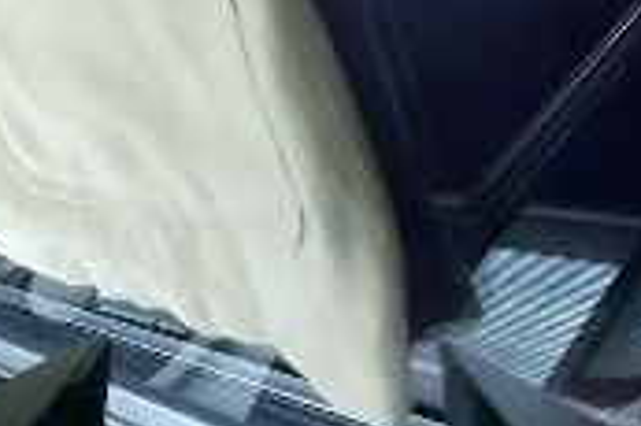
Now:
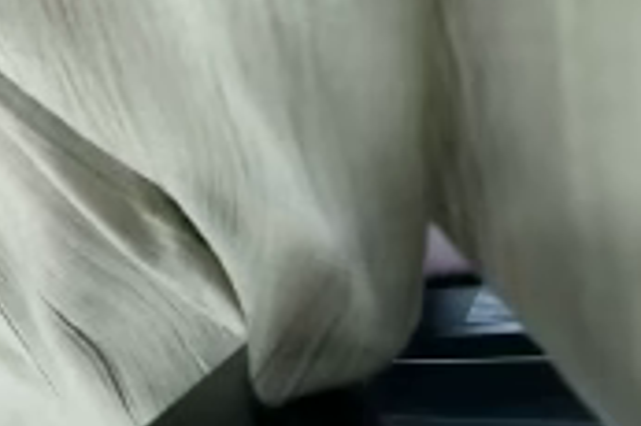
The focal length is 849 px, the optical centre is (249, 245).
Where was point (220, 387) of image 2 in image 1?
on the gripper
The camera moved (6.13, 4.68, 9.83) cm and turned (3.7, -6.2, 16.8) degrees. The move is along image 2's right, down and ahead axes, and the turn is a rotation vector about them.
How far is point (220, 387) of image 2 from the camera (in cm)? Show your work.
In image 1: it moves with the camera, so can't triangulate
Depth by eye ≈ 13.9 cm
